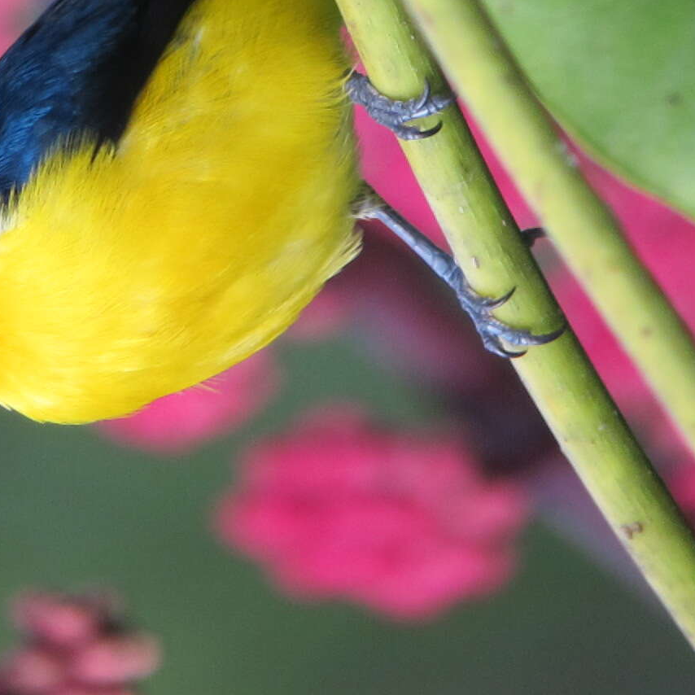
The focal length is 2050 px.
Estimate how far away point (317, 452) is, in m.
0.338
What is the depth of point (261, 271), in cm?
20.8
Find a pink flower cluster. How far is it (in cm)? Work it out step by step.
Position in the image: (373, 516)
Opposite edges: (234, 492), (513, 539)
Size in pixels = sqrt((513 - 234)^2 + (539 - 492)^2) = 283 px
True size ≈ 4.7 cm
Distance = focal length * true size / size in pixels = 2050 * 4.7 / 283 = 34.0 cm
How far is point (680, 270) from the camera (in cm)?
32.3
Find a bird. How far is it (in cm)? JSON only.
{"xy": [124, 188], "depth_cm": 20.9}
